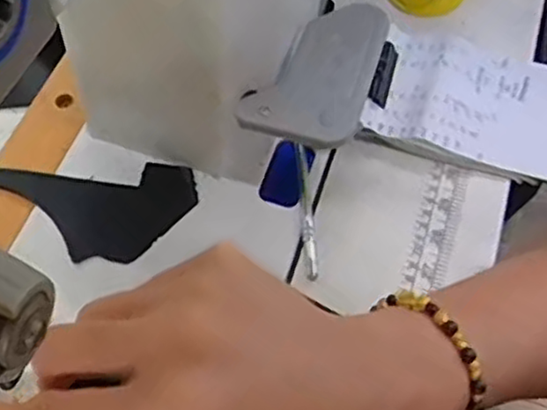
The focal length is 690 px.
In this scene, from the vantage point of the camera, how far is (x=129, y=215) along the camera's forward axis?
47.4 centimetres

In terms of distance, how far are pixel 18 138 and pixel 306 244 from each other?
0.23 m

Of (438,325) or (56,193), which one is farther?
(56,193)

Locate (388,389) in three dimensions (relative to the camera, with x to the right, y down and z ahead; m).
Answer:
(0.035, 0.058, 0.225)

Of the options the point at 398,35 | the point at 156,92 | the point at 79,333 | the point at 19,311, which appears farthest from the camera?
the point at 398,35

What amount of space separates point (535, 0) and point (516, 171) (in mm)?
222

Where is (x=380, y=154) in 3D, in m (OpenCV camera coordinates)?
(0.077, -0.037, 0.512)

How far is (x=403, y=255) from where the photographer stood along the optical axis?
466 mm

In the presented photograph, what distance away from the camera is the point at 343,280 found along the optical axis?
46.3 centimetres

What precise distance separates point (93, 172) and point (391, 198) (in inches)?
8.38

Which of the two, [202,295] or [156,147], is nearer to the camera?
[202,295]

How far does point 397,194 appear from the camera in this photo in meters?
0.50

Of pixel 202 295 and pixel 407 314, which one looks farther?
pixel 407 314

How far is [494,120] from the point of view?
1.674 ft

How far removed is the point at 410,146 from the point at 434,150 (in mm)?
17

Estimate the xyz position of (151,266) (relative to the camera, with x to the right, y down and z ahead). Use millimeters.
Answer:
(-80, 40, 455)

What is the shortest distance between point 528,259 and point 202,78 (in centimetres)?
20.8

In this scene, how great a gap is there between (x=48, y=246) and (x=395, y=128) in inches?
10.13

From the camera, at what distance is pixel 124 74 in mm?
434

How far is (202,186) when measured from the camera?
19.56 inches

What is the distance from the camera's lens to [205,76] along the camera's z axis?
16.36 inches

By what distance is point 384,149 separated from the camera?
511 mm

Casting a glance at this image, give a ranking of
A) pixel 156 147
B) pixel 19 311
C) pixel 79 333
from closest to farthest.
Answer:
pixel 19 311
pixel 79 333
pixel 156 147
